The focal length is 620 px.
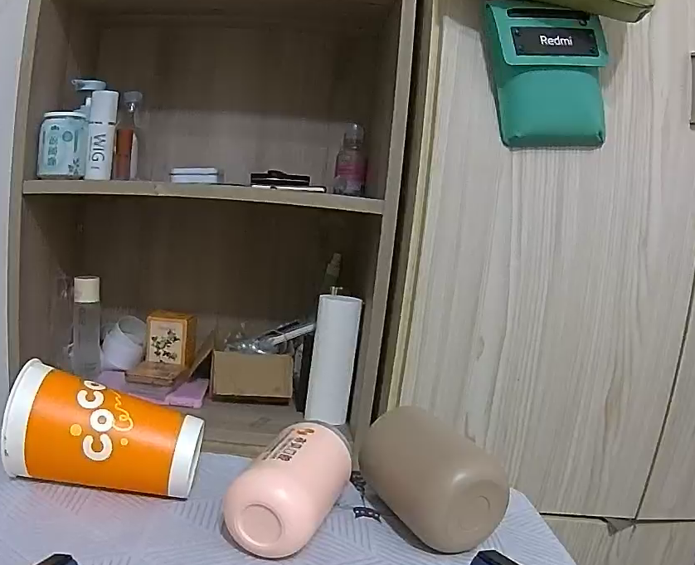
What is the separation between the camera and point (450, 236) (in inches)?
27.37

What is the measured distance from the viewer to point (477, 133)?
683 mm

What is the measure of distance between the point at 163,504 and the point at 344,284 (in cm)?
62.6

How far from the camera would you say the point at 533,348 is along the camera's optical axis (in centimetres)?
71.8

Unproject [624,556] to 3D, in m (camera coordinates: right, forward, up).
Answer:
(0.416, 0.771, -0.372)

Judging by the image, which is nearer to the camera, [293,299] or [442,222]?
[442,222]

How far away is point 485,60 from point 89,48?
24.04 inches

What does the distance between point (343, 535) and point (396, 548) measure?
37 mm

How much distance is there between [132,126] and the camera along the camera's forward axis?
85.3cm

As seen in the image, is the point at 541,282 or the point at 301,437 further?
the point at 541,282

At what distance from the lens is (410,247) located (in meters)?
0.709

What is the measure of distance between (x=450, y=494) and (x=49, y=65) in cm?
73.5

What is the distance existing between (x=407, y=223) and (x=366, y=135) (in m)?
0.305

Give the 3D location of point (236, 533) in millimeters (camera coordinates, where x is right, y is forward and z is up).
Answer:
(-65, 342, -149)

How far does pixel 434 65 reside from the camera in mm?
677

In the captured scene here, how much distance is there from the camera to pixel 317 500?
0.355 metres

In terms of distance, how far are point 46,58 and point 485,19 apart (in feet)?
1.807

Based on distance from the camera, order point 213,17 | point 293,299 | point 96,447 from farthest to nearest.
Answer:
point 293,299 > point 213,17 > point 96,447

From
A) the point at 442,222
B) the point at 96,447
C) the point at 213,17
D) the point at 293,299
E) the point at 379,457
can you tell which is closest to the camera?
the point at 96,447

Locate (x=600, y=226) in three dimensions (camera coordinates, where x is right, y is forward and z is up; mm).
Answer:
(304, 705, 78)

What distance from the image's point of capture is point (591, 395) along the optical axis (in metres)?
0.732

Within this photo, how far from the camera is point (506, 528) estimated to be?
16.90 inches

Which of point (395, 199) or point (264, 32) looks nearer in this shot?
point (395, 199)
